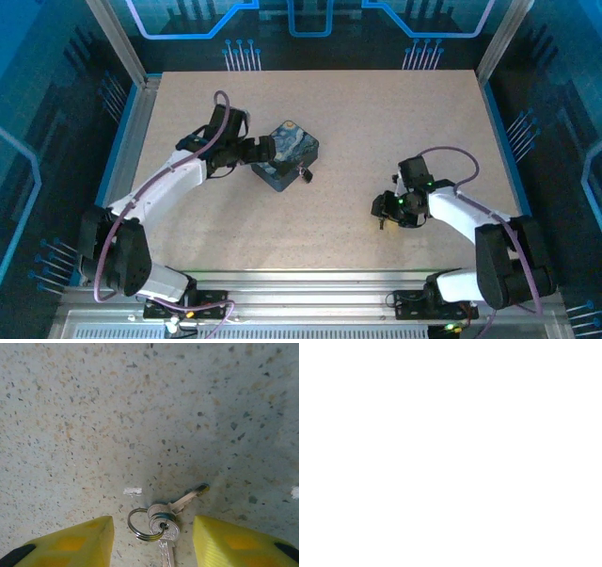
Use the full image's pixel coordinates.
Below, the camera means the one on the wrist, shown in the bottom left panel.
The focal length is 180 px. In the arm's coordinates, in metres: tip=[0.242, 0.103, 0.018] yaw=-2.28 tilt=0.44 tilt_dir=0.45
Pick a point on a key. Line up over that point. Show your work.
Key: pixel (164, 526)
Spot straight below the gripper: (158, 516)
Gap right in the image ≈ 0.004 m
Gap up in the image ≈ -0.006 m
Image right, in the arm's axes = (cos(yaw), sin(yaw)) = (cos(-2.28), sin(-2.28)) = (-0.651, -0.759)
Image up, in the arm's axes = (-sin(yaw), cos(yaw)) = (0.759, -0.651)
Move = gap right · image right + gap up · image up = 0.004 · (-0.651, -0.759) + (-0.006) · (0.759, -0.651) = (-0.007, 0.001) m
Target = tip + move = (0.242, 0.103) + (-0.007, 0.001) = (0.235, 0.104) m
Length of the move = √((-0.007)² + 0.001²) = 0.007 m
Lined up before moving (within 0.02 m)? 0.007 < 0.02, so yes
